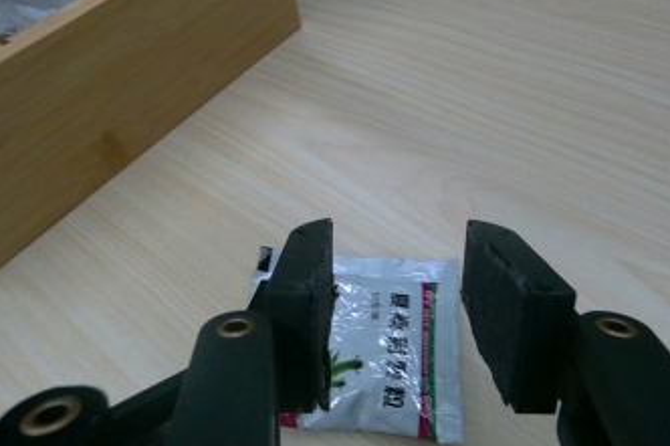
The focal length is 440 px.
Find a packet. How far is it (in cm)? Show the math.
Position in the image: (394, 329)
Opposite edges: (371, 430), (377, 258)
Span in pixels = √((377 − 371)² + (430 − 258)²) = 172 px
Actual span ≈ 6.5 cm
Distance = focal length × actual span / span in pixels = 440 × 6.5 / 172 = 16.6 cm
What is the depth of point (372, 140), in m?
0.230
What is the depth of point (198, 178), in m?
0.226
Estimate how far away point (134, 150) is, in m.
0.235
